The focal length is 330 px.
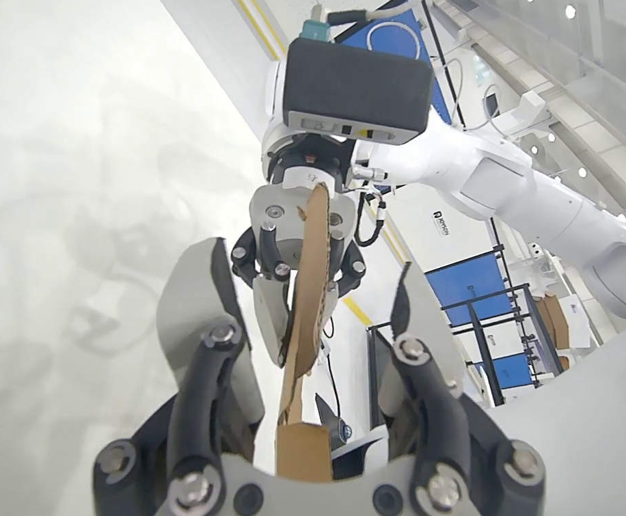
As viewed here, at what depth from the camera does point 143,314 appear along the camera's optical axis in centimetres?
30.0

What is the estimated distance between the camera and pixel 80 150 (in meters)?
0.298

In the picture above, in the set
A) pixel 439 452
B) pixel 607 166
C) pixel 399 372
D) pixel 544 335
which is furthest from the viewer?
pixel 607 166

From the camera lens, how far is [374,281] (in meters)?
2.880

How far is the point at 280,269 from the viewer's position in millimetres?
199

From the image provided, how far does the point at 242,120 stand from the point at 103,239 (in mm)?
379

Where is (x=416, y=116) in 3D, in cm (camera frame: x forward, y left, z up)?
(14.5, -4.6, 6.3)

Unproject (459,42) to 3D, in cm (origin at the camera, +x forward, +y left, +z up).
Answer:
(533.2, -243.2, 359.0)

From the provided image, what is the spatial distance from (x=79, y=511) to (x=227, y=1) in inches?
114.13

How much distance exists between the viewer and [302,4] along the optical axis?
248.8 centimetres

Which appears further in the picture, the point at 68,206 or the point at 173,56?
the point at 173,56

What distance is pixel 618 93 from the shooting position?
370.6cm

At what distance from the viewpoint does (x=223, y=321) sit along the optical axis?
91mm

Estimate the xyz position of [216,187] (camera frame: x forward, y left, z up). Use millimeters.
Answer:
(461, 134, 98)

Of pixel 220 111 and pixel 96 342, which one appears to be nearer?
pixel 96 342

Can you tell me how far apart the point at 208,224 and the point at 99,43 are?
22.7 cm

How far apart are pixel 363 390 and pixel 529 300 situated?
1.131 m

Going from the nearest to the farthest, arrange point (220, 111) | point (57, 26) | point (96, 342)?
point (96, 342) → point (57, 26) → point (220, 111)

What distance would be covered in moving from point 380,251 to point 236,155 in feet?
9.541

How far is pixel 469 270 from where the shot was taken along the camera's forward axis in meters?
3.683

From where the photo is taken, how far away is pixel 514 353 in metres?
3.728

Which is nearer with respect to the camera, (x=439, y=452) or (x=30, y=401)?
(x=439, y=452)

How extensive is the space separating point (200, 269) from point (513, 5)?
6909 mm
